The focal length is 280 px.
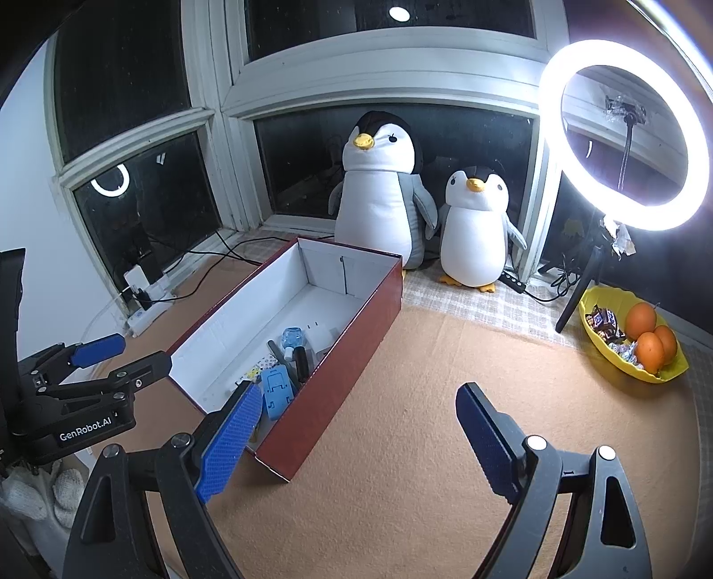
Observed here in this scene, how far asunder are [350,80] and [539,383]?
578mm

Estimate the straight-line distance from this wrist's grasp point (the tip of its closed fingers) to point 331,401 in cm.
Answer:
18.9

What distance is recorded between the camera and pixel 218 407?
0.33 meters

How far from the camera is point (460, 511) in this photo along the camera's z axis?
8.64 inches

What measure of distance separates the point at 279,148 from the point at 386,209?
38.0 centimetres

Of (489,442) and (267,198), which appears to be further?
(267,198)

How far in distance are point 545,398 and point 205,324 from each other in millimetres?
475

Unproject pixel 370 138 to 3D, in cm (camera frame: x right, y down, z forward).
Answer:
(2.0, -27.4, 38.1)

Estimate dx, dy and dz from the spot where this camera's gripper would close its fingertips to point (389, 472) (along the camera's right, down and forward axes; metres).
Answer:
(0.034, 0.145, 0.135)

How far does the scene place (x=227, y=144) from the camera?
0.56 meters

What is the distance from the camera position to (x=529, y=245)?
1.422ft

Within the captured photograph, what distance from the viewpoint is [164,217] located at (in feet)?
1.76

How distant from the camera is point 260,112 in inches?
19.37

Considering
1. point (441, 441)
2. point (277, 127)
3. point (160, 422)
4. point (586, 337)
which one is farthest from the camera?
point (277, 127)

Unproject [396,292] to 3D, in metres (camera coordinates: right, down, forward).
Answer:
(0.055, -0.024, 0.396)

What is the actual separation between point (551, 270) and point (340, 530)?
582 mm

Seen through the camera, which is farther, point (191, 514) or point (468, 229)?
point (468, 229)

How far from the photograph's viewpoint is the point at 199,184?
598mm

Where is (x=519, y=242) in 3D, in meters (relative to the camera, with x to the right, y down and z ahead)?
(0.276, -0.115, 0.401)

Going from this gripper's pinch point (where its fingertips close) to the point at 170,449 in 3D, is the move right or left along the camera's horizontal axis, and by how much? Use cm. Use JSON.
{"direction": "left", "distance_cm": 6.1}

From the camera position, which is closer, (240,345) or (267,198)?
(240,345)

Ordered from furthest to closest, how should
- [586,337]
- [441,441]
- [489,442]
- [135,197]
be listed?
[135,197] > [586,337] > [441,441] > [489,442]

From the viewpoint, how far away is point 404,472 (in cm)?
26.3

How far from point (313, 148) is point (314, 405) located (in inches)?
22.07

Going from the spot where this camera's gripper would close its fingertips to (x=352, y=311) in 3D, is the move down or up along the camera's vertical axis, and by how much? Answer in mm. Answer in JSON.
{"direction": "up", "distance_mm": 33}

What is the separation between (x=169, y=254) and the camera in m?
0.58

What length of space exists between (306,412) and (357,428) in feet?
0.28
